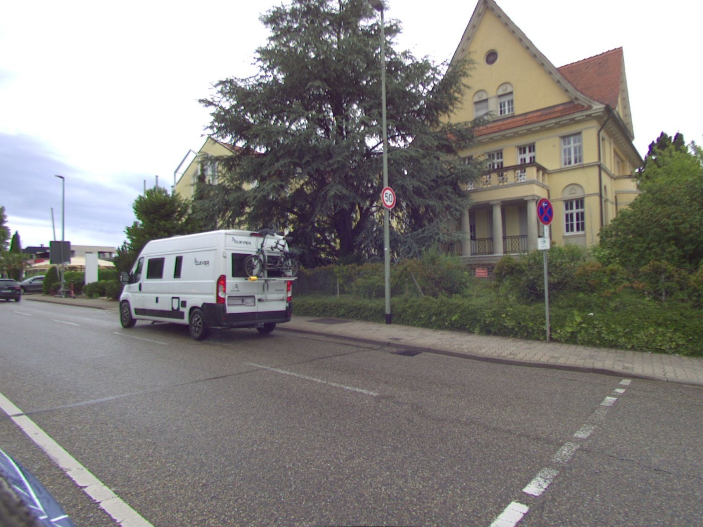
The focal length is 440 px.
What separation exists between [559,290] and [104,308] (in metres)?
20.8

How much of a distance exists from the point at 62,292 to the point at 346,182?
26626 millimetres

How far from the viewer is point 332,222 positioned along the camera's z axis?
21.6 metres

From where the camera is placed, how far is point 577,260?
416 inches

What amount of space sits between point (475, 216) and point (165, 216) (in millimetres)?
17354

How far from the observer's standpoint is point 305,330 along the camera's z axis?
1151 centimetres

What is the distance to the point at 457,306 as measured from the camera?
10.7m

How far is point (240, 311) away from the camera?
8908 mm

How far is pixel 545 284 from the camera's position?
10.2 meters

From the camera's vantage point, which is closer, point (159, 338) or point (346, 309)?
point (159, 338)

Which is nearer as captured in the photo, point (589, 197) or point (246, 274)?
point (246, 274)

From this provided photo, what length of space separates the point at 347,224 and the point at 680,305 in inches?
540

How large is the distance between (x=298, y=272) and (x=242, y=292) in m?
2.02

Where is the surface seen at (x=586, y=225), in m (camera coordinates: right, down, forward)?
(11.59, -1.82, 21.07)

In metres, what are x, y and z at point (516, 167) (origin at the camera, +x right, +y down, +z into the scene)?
(8.09, -4.60, 21.21)

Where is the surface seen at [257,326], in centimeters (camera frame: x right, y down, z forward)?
(-192, 127, 911)

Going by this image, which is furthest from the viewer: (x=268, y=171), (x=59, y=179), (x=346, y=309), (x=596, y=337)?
(x=59, y=179)

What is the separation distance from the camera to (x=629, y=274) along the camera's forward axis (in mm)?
8730

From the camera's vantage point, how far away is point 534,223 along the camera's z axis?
817 inches

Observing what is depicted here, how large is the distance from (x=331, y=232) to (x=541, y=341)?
14.7m

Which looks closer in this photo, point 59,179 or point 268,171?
point 268,171

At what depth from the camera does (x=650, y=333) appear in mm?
8249

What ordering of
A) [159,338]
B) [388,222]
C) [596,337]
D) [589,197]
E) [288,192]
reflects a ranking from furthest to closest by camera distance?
[589,197]
[388,222]
[288,192]
[159,338]
[596,337]
